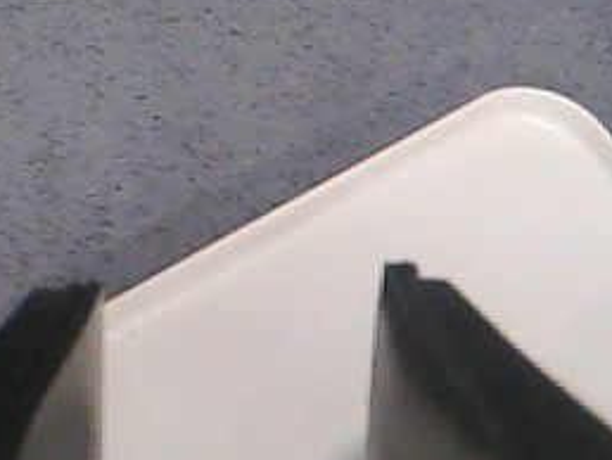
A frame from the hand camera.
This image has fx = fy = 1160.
Of pixel x=115, y=451 and pixel x=421, y=416, nearest the camera position is pixel x=421, y=416.
The camera sees pixel x=217, y=79 at a depth of 18.4 inches.
The z-distance from the camera to pixel x=5, y=247 is 16.9 inches.
Going straight from pixel x=55, y=79 to pixel x=425, y=131 covers 5.9 inches.
